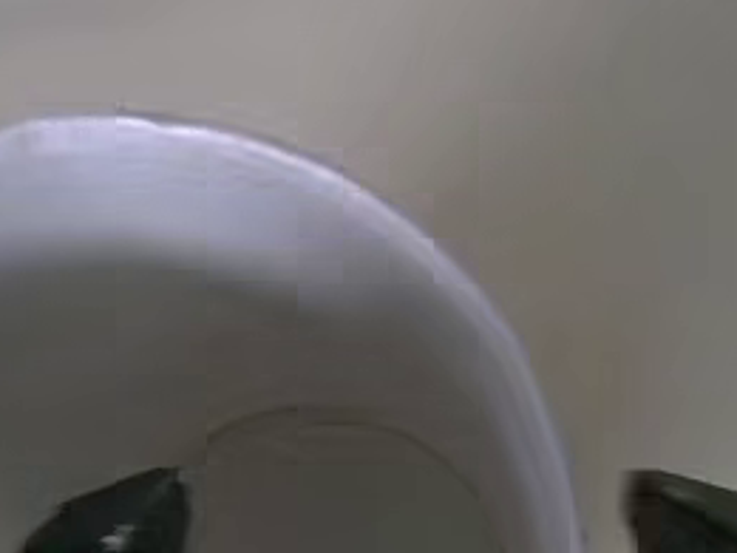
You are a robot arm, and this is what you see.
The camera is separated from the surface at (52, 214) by 9 cm.
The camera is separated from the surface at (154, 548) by 9 cm.
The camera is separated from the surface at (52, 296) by 10 cm.
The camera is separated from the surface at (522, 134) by 15 cm.
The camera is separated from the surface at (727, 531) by 8 cm.
